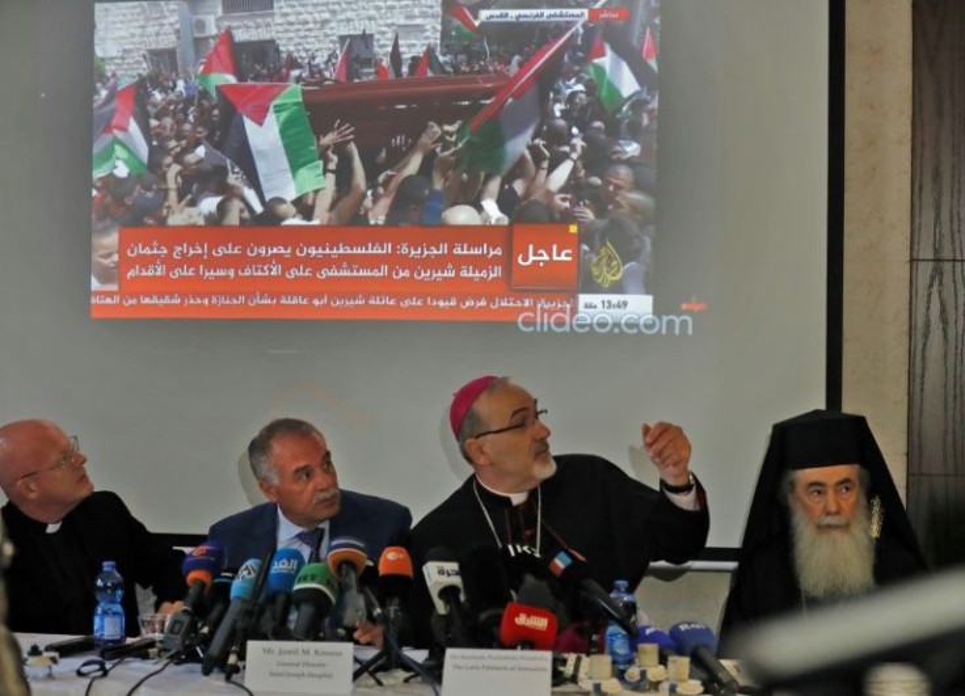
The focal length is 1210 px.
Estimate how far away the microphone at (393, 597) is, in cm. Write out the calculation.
Edges: (398, 545), (398, 636)
True size across the view ≈ 21.5 cm
Size in the image = 636 - 545 = 91 px
Depth = focal length · true size / size in the image = 1210 · 21.5 / 91 = 285.9 cm
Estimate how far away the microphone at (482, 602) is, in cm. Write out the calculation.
Edges: (480, 545), (497, 647)
True size across the view ≈ 23.6 cm
Size in the image = √((497 - 480)² + (647 - 545)²) = 103 px
Depth = focal length · true size / size in the image = 1210 · 23.6 / 103 = 277.2 cm
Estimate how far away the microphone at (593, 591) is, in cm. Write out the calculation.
Edges: (556, 553), (632, 635)
True size across the view ≈ 26.2 cm
Size in the image = √((632 - 556)² + (635 - 553)²) = 112 px
Depth = focal length · true size / size in the image = 1210 · 26.2 / 112 = 283.1 cm
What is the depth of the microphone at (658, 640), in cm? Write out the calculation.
Edges: (638, 626), (675, 654)
True size across the view ≈ 11.2 cm
Size in the image = √((675 - 638)² + (654 - 626)²) = 46 px
Depth = focal length · true size / size in the image = 1210 · 11.2 / 46 = 294.6 cm
